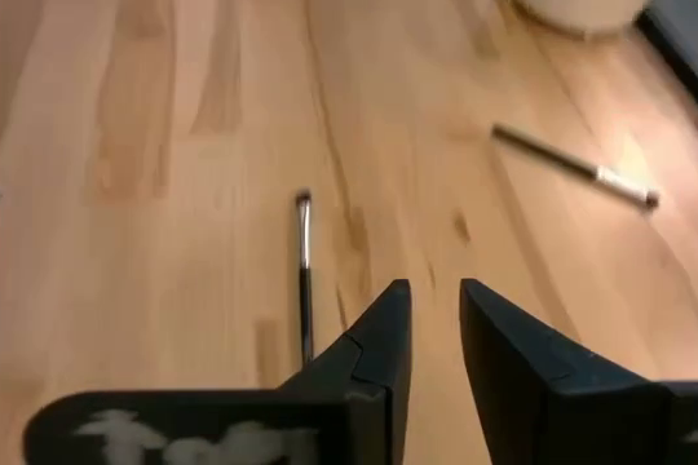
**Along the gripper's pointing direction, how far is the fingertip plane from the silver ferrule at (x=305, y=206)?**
about 0.145 meters

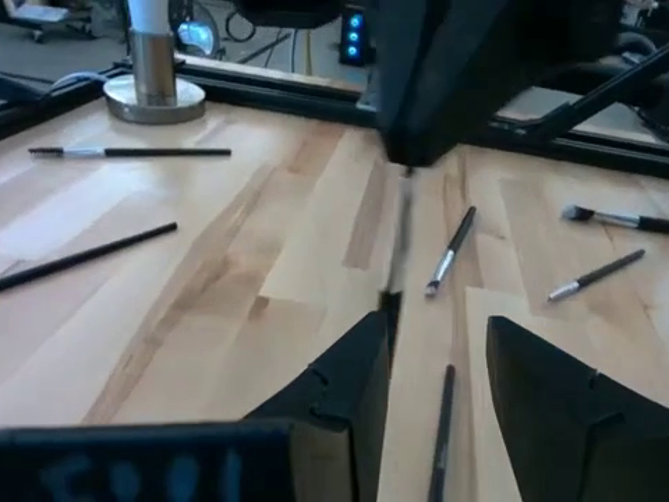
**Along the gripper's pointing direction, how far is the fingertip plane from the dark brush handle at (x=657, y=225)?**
about 0.316 meters

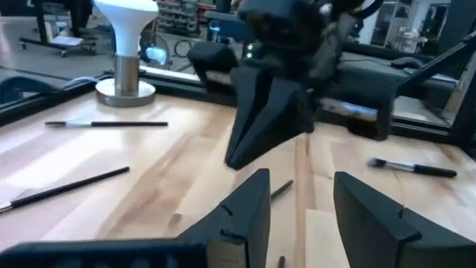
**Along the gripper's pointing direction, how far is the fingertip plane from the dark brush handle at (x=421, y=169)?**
about 0.300 meters

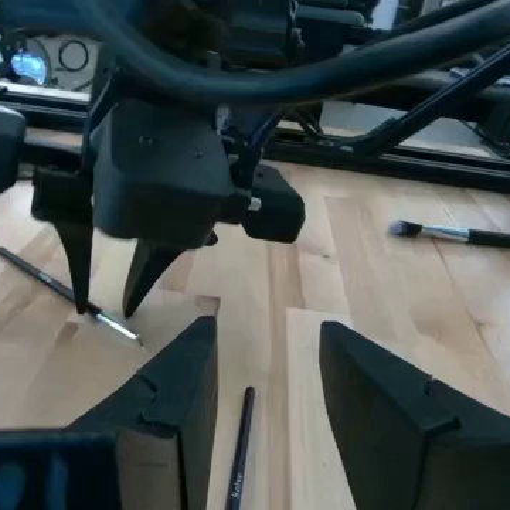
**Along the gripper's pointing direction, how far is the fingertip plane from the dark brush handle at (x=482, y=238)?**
about 0.305 meters

